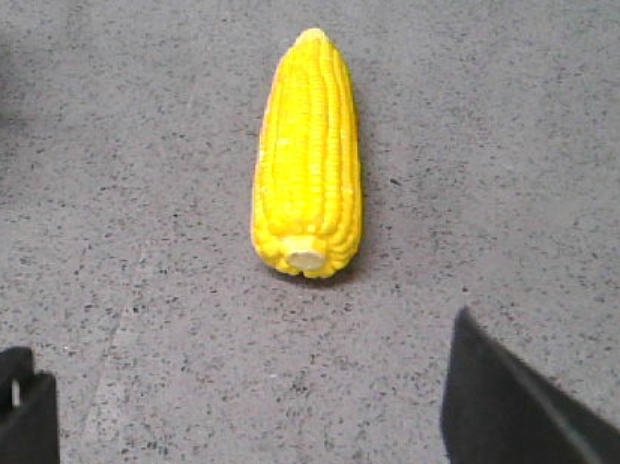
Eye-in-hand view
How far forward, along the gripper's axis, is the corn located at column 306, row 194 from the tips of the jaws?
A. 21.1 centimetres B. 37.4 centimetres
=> A.
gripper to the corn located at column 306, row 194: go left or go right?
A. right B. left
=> A.
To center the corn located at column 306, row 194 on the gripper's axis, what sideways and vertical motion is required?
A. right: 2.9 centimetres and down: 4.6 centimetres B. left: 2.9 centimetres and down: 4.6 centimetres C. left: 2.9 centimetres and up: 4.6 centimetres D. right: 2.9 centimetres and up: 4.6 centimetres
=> A.
